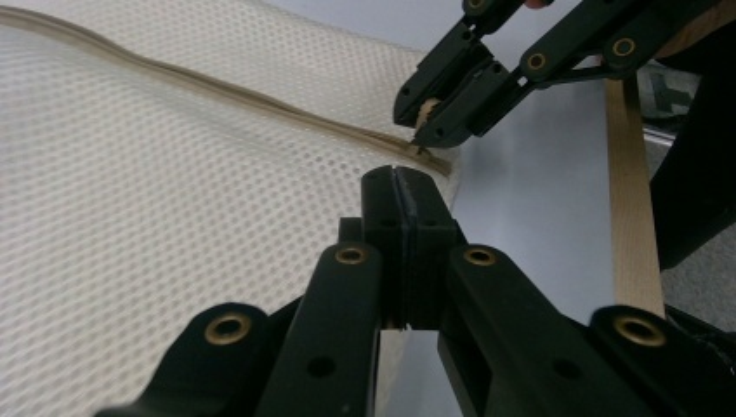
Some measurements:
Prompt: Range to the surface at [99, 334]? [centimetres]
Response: 10.9 centimetres

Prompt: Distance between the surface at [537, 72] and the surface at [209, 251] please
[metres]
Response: 0.123 metres

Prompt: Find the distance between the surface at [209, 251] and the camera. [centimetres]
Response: 12.7 centimetres

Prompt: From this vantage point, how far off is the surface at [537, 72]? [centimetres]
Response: 11.9 centimetres

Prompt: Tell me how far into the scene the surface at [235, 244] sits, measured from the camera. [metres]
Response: 0.129 metres

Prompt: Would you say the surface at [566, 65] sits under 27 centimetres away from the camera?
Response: yes

